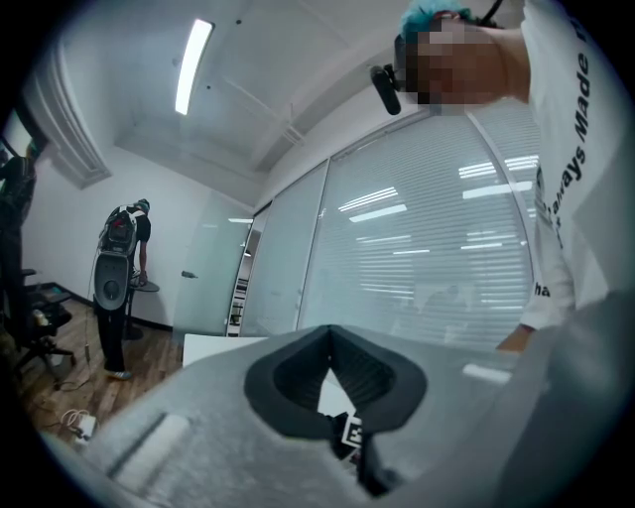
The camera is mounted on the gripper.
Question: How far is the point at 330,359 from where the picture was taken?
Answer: 9.4 cm.

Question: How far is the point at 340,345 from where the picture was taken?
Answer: 8.5 cm.

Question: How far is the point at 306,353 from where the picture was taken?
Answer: 7.4 cm.

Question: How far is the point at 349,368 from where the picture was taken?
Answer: 7.7 cm.

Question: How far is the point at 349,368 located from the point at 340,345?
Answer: 1.5 cm.

